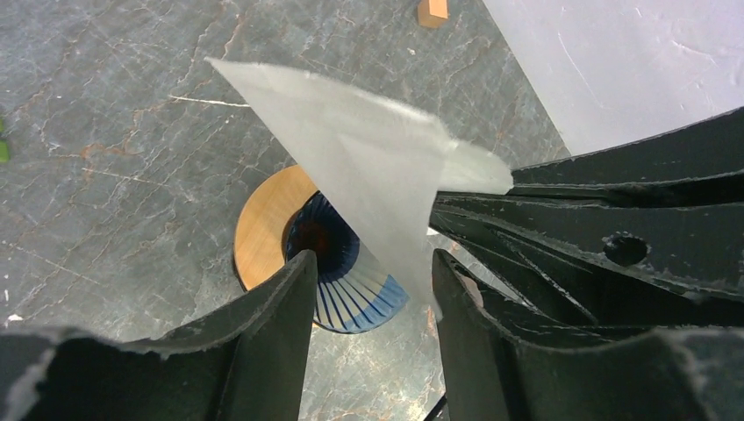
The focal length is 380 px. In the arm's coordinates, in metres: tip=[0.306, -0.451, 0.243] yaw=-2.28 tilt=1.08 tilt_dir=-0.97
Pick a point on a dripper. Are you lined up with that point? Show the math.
Dripper: pixel (351, 290)
Going straight down, the gripper lands at: (267, 262)
Error right in the picture ≈ 0.037 m
Error up in the picture ≈ -0.021 m
Picture right, in the arm's axes = (cos(yaw), sin(yaw)) = (cos(-2.28), sin(-2.28)) = (-0.651, -0.759)
Picture up, in the arm's axes = (-sin(yaw), cos(yaw)) = (0.759, -0.651)
Move = error right × picture right + error up × picture up = 0.037 × (-0.651, -0.759) + (-0.021) × (0.759, -0.651) = (-0.040, -0.014) m
New position = tip + move = (0.306, -0.451) + (-0.040, -0.014) = (0.266, -0.465) m
Distance to move = √((-0.040)² + (-0.014)²) = 0.042 m
Lined up (within 0.02 m)? 0.042 ≥ 0.02, so no
